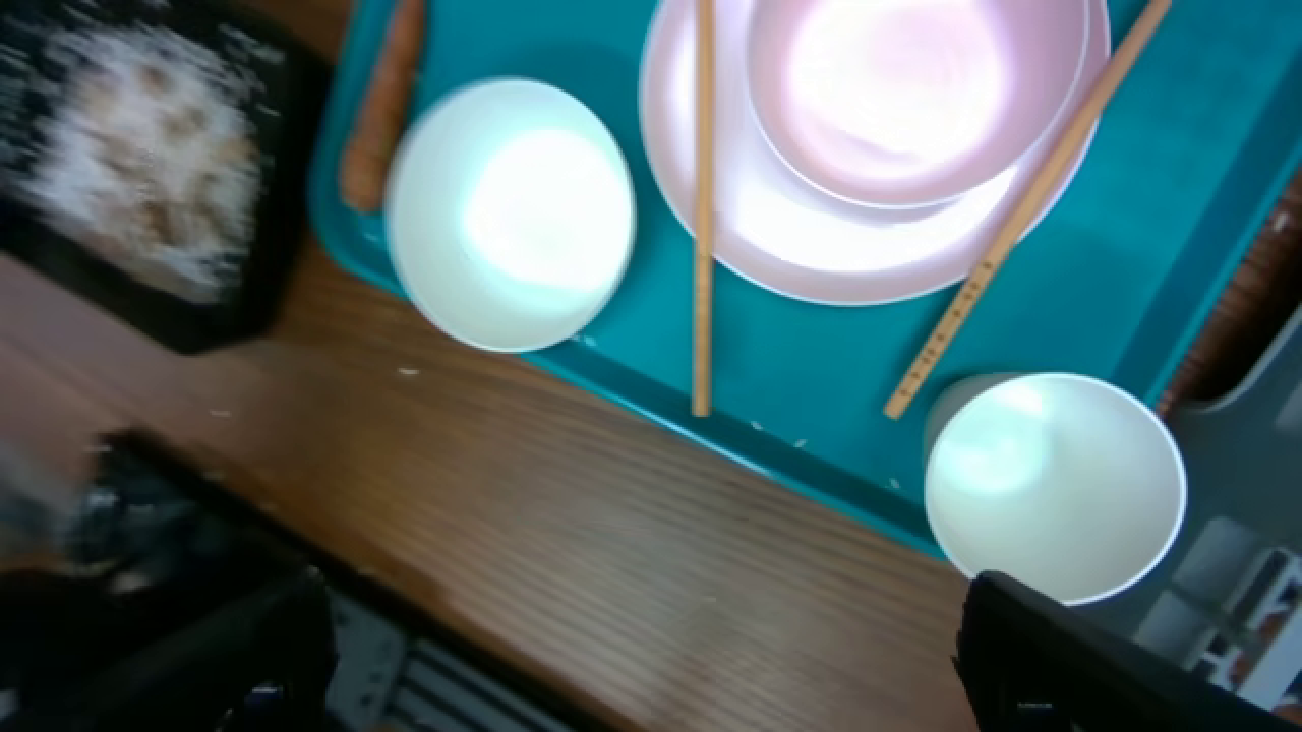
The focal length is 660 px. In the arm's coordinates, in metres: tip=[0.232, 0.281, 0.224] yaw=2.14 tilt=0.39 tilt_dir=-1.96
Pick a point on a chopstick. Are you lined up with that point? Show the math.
Chopstick: pixel (1046, 179)
Where the gripper would land: (759, 384)
Gap right in the image ≈ 0.109 m
Gap up in the image ≈ 0.088 m
Image right, in the arm's axes = (cos(yaw), sin(yaw)) = (cos(2.14), sin(2.14)) = (-0.539, 0.842)
Image up, in the arm's axes = (-sin(yaw), cos(yaw)) = (-0.842, -0.539)
Move = gap right × image right + gap up × image up = 0.109 × (-0.539, 0.842) + 0.088 × (-0.842, -0.539) = (-0.133, 0.044) m
Goal = tip + move = (0.232, 0.281) + (-0.133, 0.044) = (0.099, 0.325) m
Length of the move = √((-0.133)² + 0.044²) = 0.140 m
Lined up (within 0.02 m)? 0.140 ≥ 0.02, so no
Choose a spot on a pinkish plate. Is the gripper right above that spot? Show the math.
Pinkish plate: pixel (835, 253)
Where the gripper would land: (759, 384)
Gap right in the image ≈ 0.033 m
Gap up in the image ≈ 0.062 m
Image right, in the arm's axes = (cos(yaw), sin(yaw)) = (cos(2.14), sin(2.14)) = (-0.539, 0.842)
Image up, in the arm's axes = (-sin(yaw), cos(yaw)) = (-0.842, -0.539)
Move = gap right × image right + gap up × image up = 0.033 × (-0.539, 0.842) + 0.062 × (-0.842, -0.539) = (-0.070, -0.006) m
Goal = tip + move = (0.232, 0.281) + (-0.070, -0.006) = (0.162, 0.275) m
Length of the move = √((-0.070)² + (-0.006)²) = 0.070 m
Lined up (within 0.02 m)? 0.070 ≥ 0.02, so no
